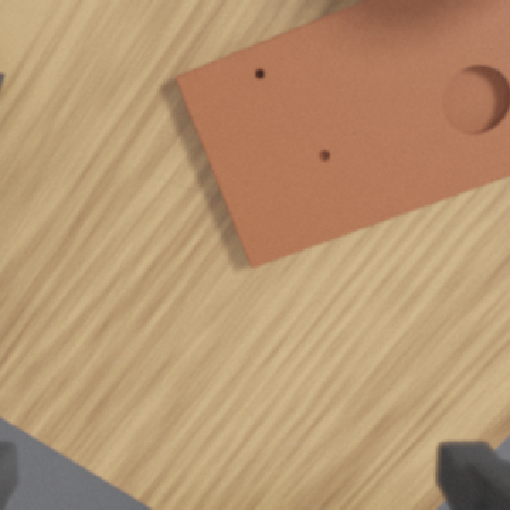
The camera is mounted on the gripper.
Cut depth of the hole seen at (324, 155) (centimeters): 0.3
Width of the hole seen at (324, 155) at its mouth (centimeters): 0.5
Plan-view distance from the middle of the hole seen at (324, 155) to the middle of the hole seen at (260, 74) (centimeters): 4.2
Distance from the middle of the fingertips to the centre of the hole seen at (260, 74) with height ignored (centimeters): 4.0
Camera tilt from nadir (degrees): 19
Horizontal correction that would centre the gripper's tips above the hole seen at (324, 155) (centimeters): 3.7
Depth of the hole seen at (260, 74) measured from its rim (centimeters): 0.6
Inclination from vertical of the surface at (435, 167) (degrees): 90
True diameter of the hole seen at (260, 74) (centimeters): 0.4
